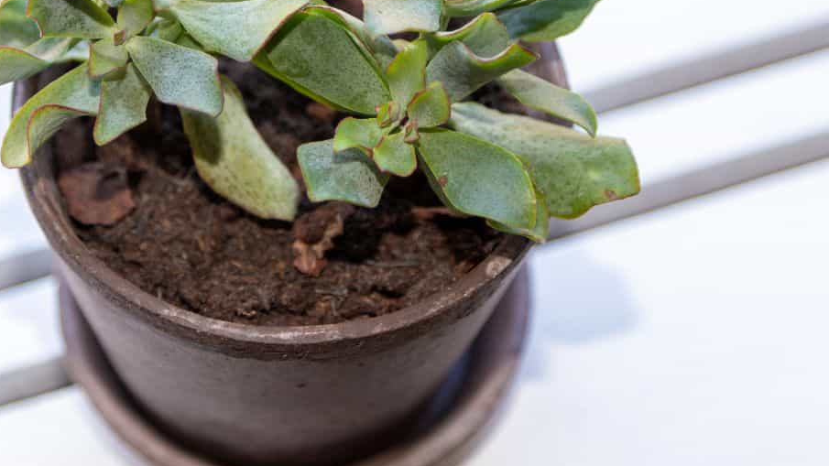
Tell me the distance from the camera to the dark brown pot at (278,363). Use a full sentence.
From where the picture was taken, the dark brown pot at (278,363) is about 38.2 centimeters away.
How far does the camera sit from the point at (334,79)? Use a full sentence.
By my estimate, the point at (334,79) is 37.7 centimeters from the camera.
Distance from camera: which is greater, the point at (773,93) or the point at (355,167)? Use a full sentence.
Of the point at (773,93) and the point at (355,167), the camera is farther from the point at (773,93).
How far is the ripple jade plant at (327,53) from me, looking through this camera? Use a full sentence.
The estimated depth of the ripple jade plant at (327,53) from the camera is 37.4 centimeters.
